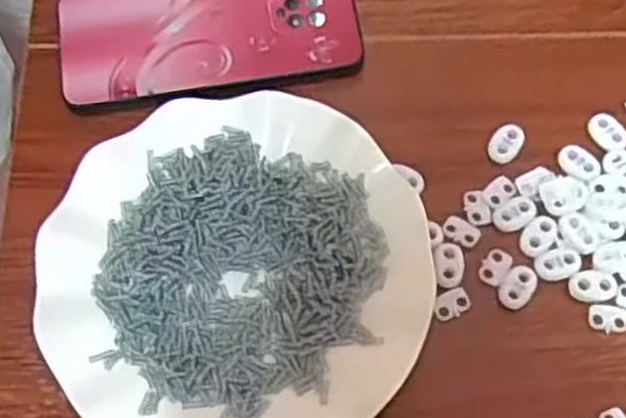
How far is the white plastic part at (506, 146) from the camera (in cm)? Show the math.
Edges: (506, 124), (506, 164)
Actual size ≈ 2.1 cm
Size in pixels = 164 - 124 = 40 px
Focal length ≈ 770 px
Depth = focal length * actual size / size in pixels = 770 * 2.1 / 40 = 40.4 cm
